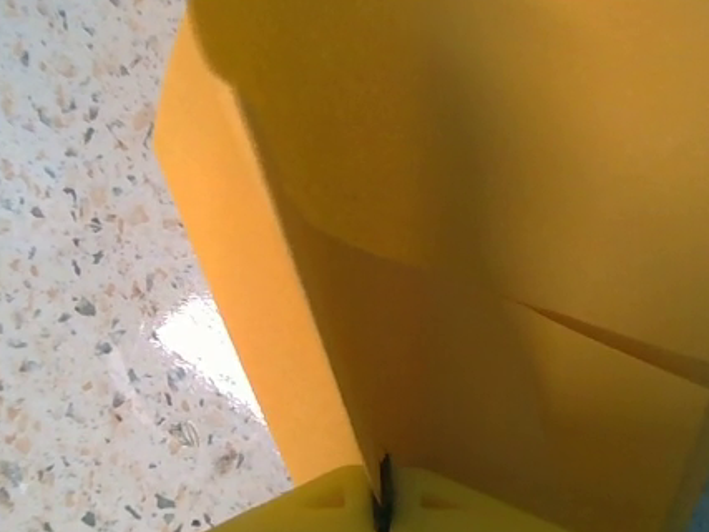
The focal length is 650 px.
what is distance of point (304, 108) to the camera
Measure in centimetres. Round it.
Roughly 10 cm

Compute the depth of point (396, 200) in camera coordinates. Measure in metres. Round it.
Roughly 0.10 m

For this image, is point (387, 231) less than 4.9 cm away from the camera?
No

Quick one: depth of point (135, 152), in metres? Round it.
Roughly 0.11 m

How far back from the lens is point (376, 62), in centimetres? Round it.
Roughly 10 cm

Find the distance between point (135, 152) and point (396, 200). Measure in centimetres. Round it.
Roughly 5 cm

